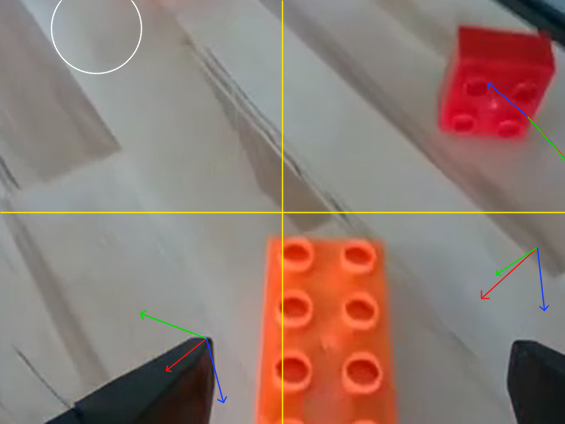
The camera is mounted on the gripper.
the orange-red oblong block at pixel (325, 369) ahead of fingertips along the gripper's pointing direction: 1.5 cm.
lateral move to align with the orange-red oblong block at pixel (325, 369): Left 0.9 cm.
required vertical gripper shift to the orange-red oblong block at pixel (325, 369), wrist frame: Down 0.9 cm.
